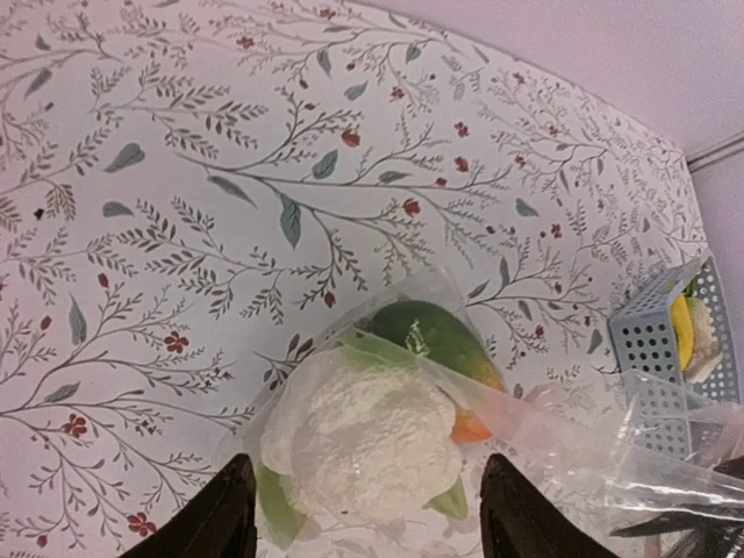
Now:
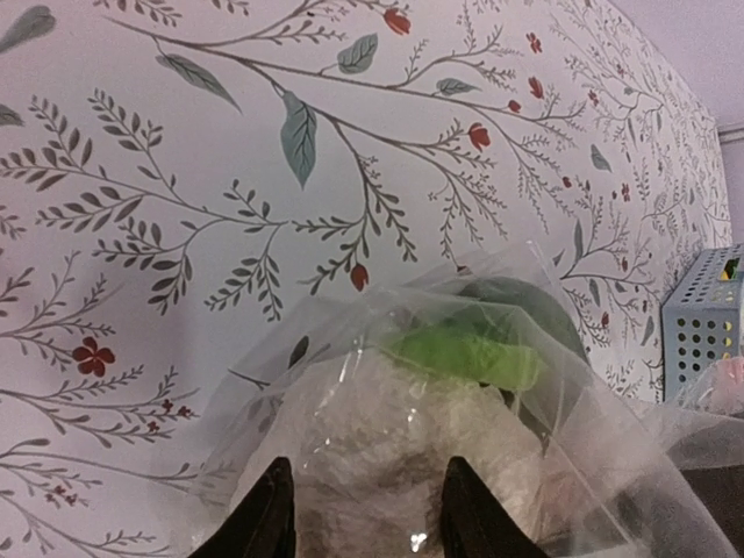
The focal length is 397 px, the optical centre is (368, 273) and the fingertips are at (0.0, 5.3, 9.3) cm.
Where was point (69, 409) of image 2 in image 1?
[158, 372]
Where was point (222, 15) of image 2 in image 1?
[242, 150]
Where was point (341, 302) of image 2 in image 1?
[318, 315]
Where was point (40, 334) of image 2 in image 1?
[145, 329]
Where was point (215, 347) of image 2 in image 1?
[245, 338]
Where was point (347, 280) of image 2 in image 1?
[321, 302]
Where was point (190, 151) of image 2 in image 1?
[229, 231]
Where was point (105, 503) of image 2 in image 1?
[172, 433]
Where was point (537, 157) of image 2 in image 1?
[462, 215]
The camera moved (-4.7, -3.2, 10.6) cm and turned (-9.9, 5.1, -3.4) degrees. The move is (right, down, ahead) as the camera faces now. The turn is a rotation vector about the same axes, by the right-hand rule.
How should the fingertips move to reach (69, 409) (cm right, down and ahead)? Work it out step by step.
Match in image 1: (158, 372)
Lens distortion: too large to triangulate
Depth by eye ~ 10.7 cm
Right of the camera ~ -10.6 cm
Down from the camera ~ 4.8 cm
Offset = (right, down, depth) - fingertips = (-10.6, 4.8, 10.7) - (0.0, 5.3, 9.3) = (-10.6, -0.5, 1.4) cm
Between the fingers? no
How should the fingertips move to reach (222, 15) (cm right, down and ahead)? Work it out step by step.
Match in image 1: (242, 150)
Lens distortion: too large to triangulate
Depth by eye ~ 13.4 cm
Right of the camera ~ -6.1 cm
Down from the camera ~ -10.7 cm
Offset = (right, down, depth) - fingertips = (-6.1, -10.7, 13.4) - (0.0, 5.3, 9.3) = (-6.1, -16.0, 4.1) cm
Between the fingers? no
